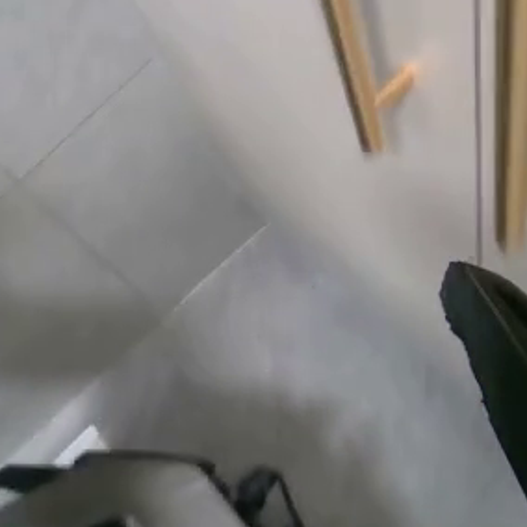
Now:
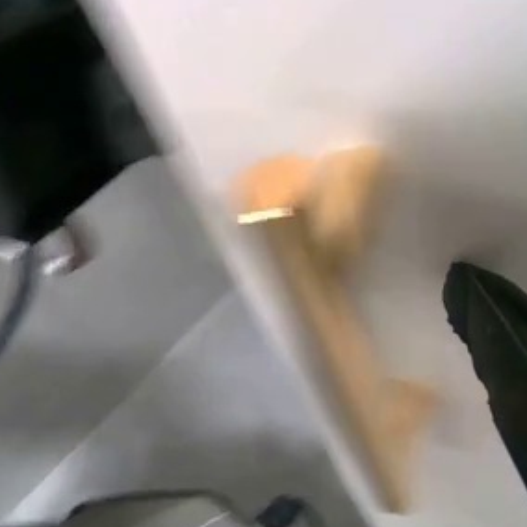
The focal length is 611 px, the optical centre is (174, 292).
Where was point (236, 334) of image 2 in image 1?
[257, 276]
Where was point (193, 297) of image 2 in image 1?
[218, 239]
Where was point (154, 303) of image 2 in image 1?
[180, 245]
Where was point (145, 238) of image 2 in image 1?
[173, 187]
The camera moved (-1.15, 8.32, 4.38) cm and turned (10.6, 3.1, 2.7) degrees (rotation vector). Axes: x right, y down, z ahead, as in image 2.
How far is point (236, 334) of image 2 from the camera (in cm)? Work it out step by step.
Match in image 1: (257, 276)
Lens distortion: small
With the camera's turn undone = (257, 276) rotated by (-10.6, -3.1, -2.7) degrees = (226, 386)
Shift in y = 386 - 334 = 52 px
Pixels from centre = 386 - 292 = 94 px
Depth = (focal length * move down - pixels from centre * move ahead) / shift = (611 * 8.32 - 94 * 4.38) / 52 = (5083.52 - 411.72) / 52 = 4671.8 / 52 = 89.8 cm
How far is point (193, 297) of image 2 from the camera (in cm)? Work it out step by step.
Match in image 1: (218, 239)
Lens distortion: small
With the camera's turn undone = (218, 239) rotated by (-10.6, -3.1, -2.7) degrees = (185, 351)
Shift in y = 351 - 297 = 54 px
Pixels from centre = 351 - 292 = 59 px
Depth = (focal length * move down - pixels from centre * move ahead) / shift = (611 * 8.32 - 59 * 4.38) / 54 = (5083.52 - 258.42) / 54 = 4825.1 / 54 = 89.4 cm
